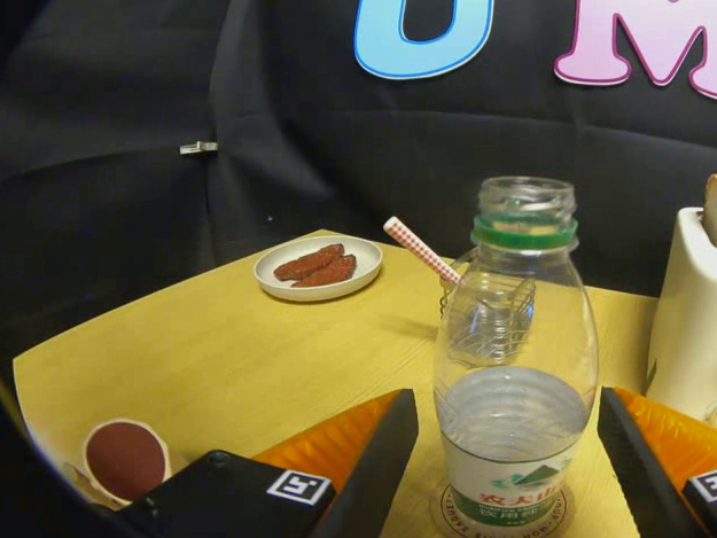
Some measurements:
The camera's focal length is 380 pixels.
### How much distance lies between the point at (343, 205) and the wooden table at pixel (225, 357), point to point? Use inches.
19.7 in

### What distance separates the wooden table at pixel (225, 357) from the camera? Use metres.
0.411 m

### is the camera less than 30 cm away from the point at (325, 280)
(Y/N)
N

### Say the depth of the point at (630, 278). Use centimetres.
45.0 cm

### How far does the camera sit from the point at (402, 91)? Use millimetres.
598 mm

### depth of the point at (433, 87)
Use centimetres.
55.6 cm

